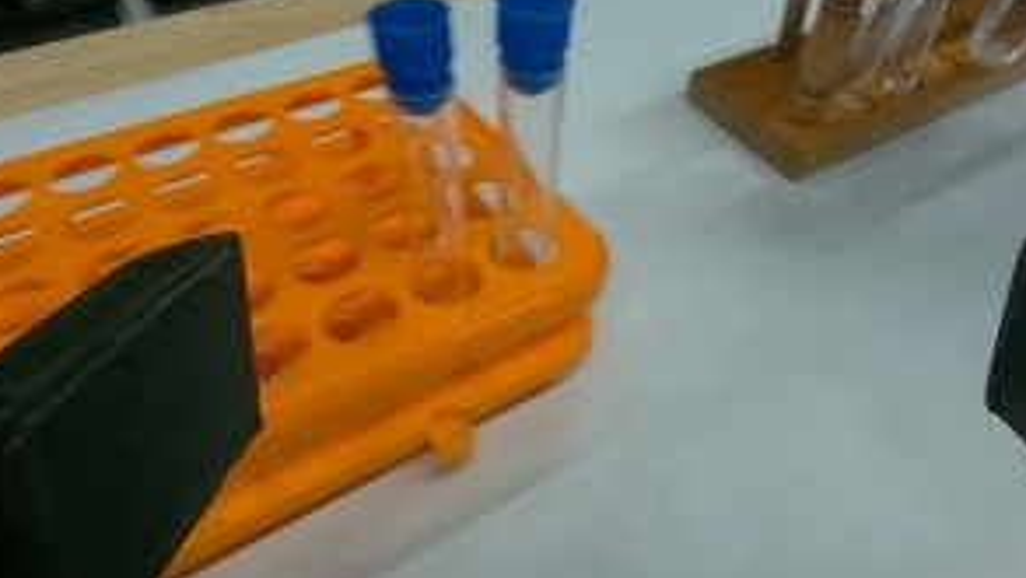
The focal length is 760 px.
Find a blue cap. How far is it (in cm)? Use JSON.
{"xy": [411, 15], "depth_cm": 14.5}
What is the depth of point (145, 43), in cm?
39.2
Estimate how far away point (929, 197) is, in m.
0.295
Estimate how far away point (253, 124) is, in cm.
24.5
